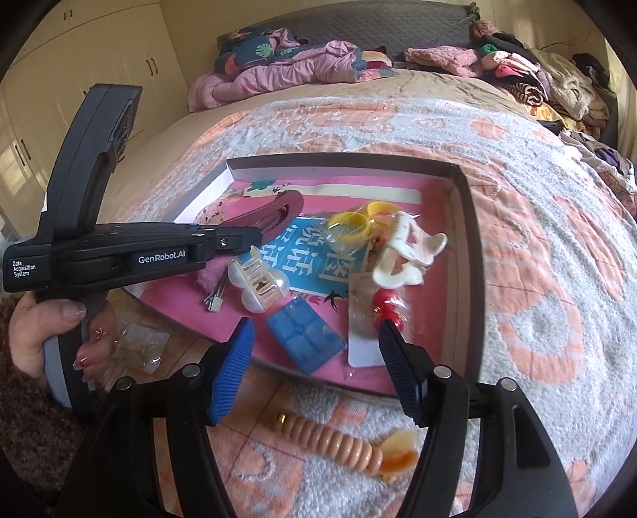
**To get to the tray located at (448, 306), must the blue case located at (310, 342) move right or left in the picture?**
Right

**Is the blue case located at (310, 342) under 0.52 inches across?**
No

